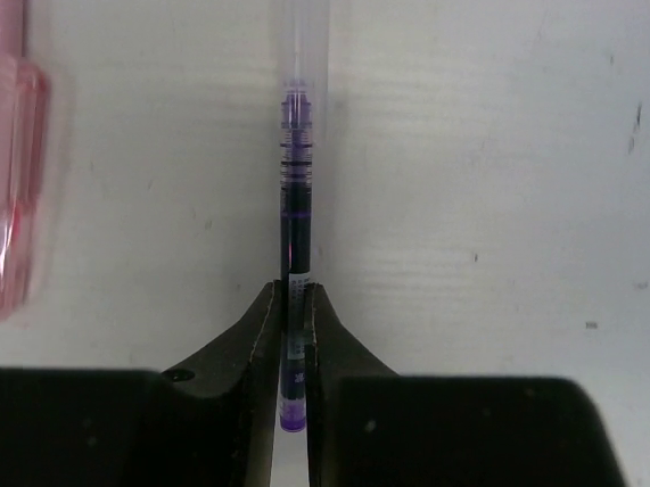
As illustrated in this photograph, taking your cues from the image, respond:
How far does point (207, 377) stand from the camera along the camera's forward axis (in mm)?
74

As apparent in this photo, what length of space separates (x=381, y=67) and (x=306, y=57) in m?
0.023

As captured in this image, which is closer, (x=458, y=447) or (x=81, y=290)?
(x=458, y=447)

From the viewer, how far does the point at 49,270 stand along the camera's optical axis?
0.148 metres

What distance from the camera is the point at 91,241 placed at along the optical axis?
146 millimetres

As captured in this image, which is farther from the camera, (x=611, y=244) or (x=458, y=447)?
(x=611, y=244)

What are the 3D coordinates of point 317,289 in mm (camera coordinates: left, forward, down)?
(3, 137, 14)

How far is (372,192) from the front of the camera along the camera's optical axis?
5.80 inches

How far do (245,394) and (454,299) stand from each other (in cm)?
10.2

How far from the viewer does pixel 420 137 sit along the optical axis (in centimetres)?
14.4

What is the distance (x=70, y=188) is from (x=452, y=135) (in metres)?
0.125

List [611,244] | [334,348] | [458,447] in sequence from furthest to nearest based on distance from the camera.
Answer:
1. [611,244]
2. [334,348]
3. [458,447]

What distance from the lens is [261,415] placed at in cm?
9.8

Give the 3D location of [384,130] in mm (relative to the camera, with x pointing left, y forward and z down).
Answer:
(-19, 143, -36)

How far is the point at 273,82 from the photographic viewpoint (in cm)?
13.8

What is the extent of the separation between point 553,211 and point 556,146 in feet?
0.071

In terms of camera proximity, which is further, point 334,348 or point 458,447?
point 334,348

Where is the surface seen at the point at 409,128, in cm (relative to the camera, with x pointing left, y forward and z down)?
(-2.7, 14.3, -3.7)

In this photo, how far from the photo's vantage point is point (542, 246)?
0.155m

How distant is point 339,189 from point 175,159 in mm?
54

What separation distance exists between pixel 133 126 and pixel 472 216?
0.114 m

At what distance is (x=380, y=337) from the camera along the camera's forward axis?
0.160 m

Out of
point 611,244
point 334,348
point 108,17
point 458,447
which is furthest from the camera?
point 611,244
